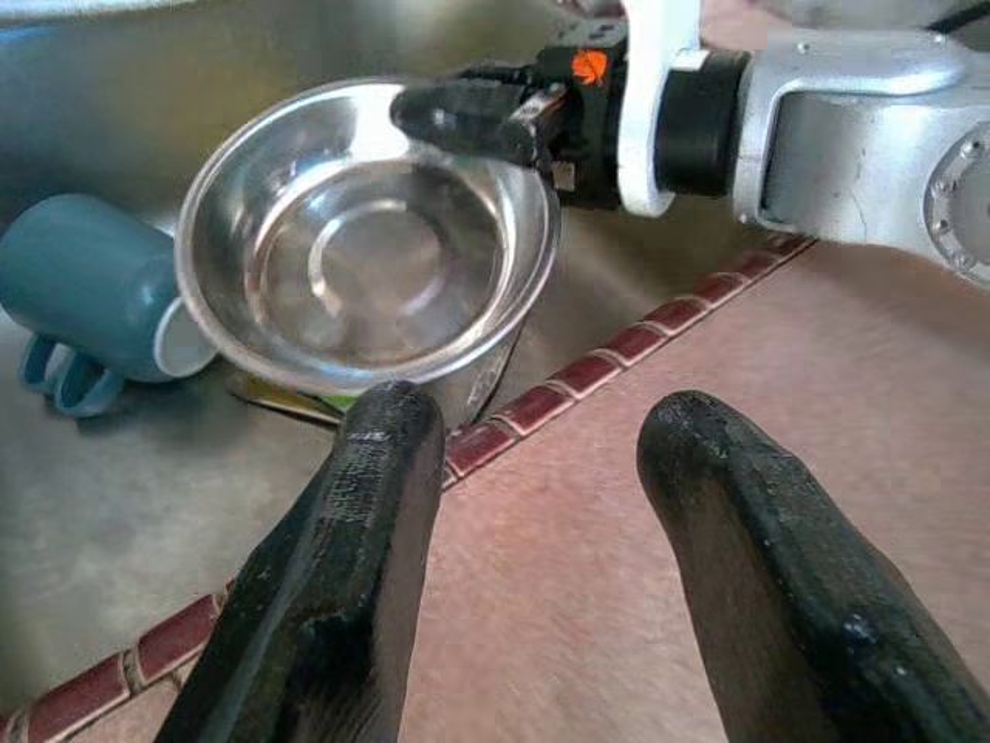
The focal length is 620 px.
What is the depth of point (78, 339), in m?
0.319
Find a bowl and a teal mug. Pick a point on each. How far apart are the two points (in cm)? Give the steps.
Bowl: at (356, 256), depth ≈ 27.2 cm
Teal mug: at (87, 274), depth ≈ 31.2 cm
Offset across the image ≈ 14.6 cm
Depth offset = 31.2 − 27.2 = 4.0 cm
Total distance = √(offset across the image² + depth offset²) = √(14.6² + 4.0²) = 15.1 cm
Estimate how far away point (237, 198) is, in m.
0.264
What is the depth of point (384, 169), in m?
0.276
